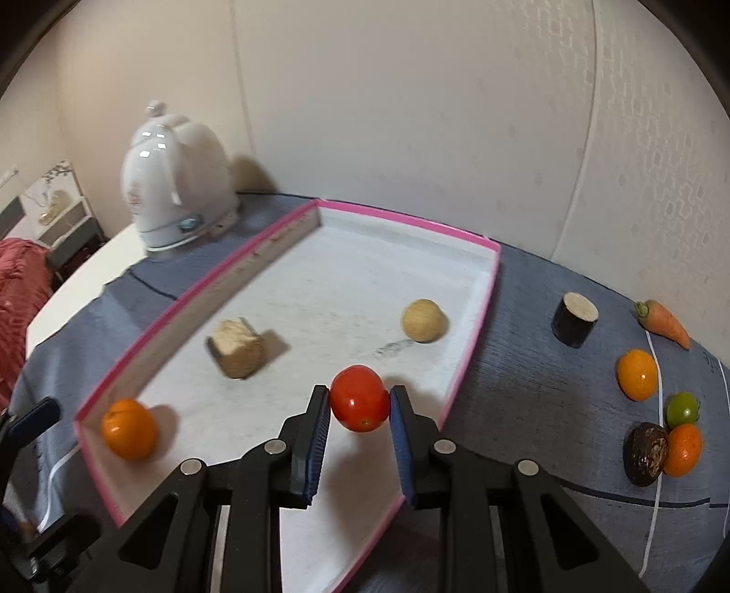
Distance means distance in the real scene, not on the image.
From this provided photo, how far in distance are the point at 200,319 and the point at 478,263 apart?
0.23 m

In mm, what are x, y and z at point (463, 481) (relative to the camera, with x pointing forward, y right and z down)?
(62, 28, 43)

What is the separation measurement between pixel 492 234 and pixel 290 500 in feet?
0.91

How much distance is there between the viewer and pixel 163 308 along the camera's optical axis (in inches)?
8.21

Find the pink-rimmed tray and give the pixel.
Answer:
[475, 322]

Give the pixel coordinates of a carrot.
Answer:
(664, 323)

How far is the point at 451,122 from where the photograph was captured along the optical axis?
0.641ft

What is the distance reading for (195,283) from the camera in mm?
234

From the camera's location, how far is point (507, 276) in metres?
0.22

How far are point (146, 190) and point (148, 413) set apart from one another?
239 mm

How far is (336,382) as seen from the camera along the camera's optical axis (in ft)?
0.39

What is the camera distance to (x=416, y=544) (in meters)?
0.10

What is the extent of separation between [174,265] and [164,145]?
14.0cm

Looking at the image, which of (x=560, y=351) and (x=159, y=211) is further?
(x=159, y=211)

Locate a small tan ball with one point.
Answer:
(424, 320)

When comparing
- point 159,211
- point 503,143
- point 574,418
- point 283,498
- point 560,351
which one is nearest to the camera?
point 283,498

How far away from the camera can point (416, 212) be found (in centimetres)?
28.3

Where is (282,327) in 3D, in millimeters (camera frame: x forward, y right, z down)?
(192, -54, 6)

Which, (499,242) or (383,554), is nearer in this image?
(383,554)

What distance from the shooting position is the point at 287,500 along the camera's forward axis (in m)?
0.06

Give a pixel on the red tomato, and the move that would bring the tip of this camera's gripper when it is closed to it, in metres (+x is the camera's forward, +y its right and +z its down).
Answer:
[361, 398], offset (-0.019, 0.000, -0.004)
